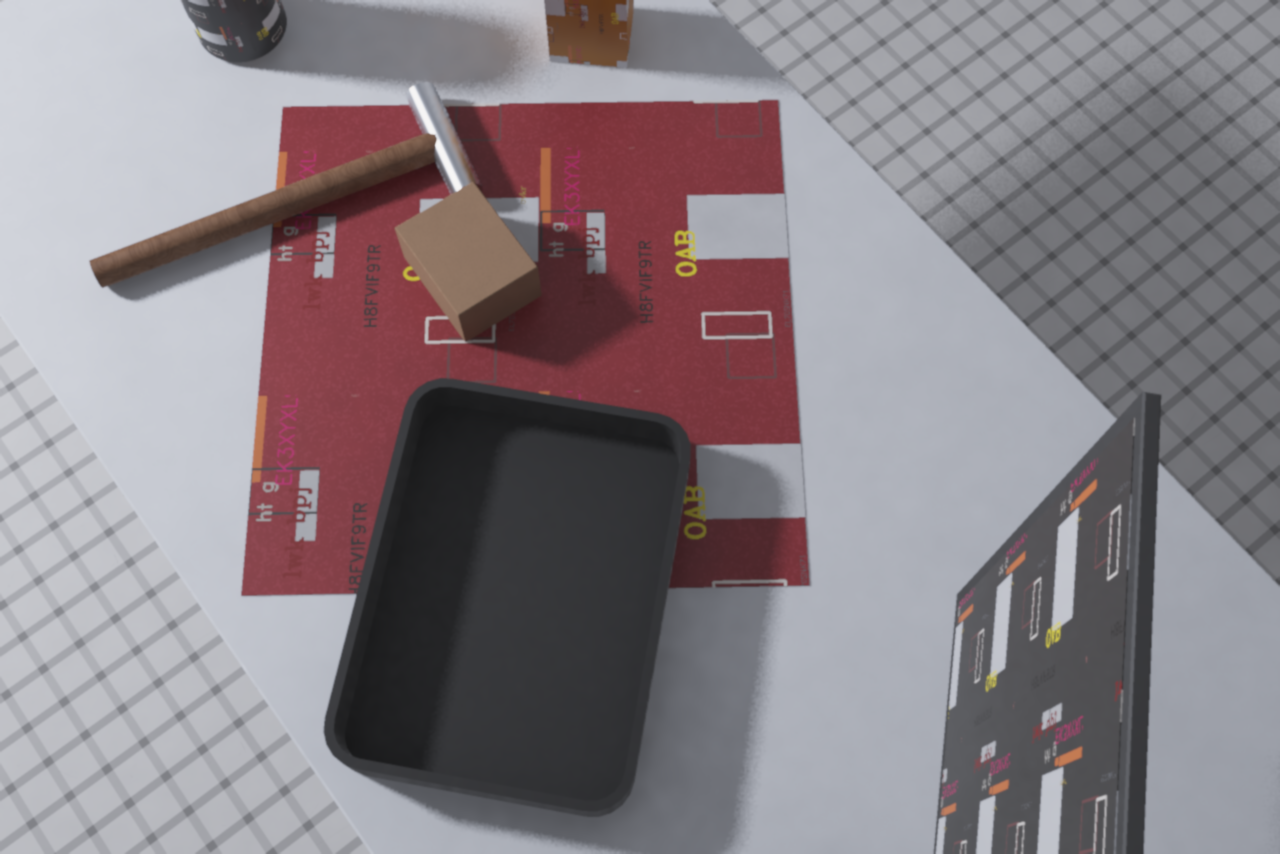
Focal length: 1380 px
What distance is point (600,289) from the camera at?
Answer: About 114 cm.
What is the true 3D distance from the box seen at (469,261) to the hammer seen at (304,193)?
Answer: It's about 17 cm.
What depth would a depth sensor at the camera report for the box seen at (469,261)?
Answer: Roughly 109 cm from the viewpoint.
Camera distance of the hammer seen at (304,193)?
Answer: About 115 cm.
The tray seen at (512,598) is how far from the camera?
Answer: I'd estimate 105 cm.
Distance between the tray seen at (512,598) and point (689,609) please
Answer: It comes to 14 cm.
